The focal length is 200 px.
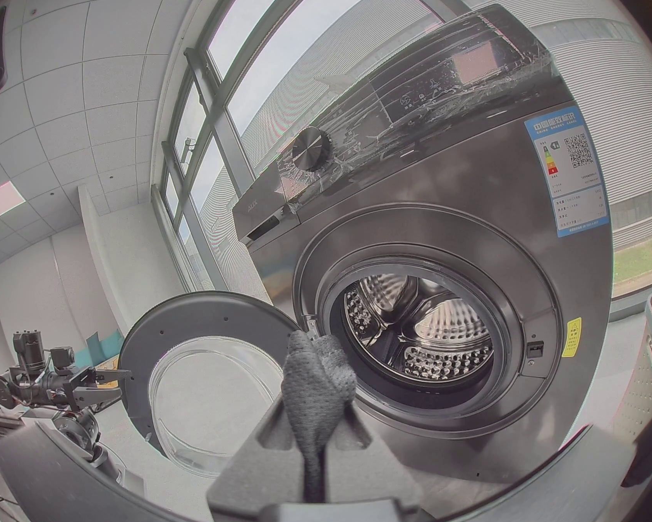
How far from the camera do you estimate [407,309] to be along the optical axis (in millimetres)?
602

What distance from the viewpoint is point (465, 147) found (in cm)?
15.7

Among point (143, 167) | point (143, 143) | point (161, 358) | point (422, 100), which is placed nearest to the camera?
point (422, 100)

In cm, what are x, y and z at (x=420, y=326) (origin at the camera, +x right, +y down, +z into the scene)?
(29.6, 20.1, 57.8)

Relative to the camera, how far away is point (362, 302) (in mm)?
660

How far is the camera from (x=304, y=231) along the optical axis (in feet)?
1.069

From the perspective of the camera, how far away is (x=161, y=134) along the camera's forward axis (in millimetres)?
1976

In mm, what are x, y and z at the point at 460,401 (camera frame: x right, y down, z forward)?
(235, 235, 263)

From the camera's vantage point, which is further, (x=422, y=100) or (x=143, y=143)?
(x=143, y=143)

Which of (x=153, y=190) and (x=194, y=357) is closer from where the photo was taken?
(x=194, y=357)

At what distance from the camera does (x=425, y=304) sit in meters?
0.556

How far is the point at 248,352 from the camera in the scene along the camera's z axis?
34.9cm

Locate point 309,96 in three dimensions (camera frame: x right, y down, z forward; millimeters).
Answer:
(-72, -890, 903)

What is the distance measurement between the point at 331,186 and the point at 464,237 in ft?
0.565

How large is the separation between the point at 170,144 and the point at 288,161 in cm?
323.3

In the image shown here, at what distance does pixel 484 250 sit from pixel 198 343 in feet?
1.522

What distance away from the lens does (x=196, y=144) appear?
5.615 feet

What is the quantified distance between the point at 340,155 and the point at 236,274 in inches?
85.36

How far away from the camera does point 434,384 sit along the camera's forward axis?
0.354m

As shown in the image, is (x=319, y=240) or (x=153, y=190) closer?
(x=319, y=240)

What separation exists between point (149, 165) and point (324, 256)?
380.1 centimetres

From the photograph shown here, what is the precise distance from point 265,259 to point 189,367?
0.909ft

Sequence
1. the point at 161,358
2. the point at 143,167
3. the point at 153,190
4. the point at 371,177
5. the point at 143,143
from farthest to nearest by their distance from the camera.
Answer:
the point at 153,190 > the point at 143,167 > the point at 143,143 > the point at 161,358 > the point at 371,177
